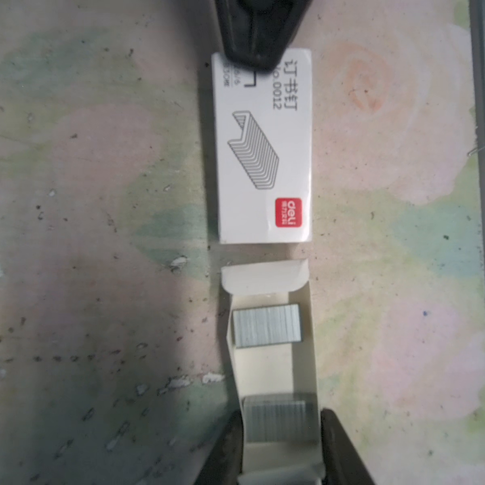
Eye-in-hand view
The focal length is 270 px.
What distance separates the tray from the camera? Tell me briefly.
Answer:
About 8.9 cm from the camera.
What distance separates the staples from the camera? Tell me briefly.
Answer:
About 8.6 cm from the camera.
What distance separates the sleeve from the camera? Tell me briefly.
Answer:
About 8.8 cm from the camera.
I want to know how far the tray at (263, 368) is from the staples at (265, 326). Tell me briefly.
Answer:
approx 1.4 cm
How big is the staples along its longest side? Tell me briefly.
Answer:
2.2 cm.
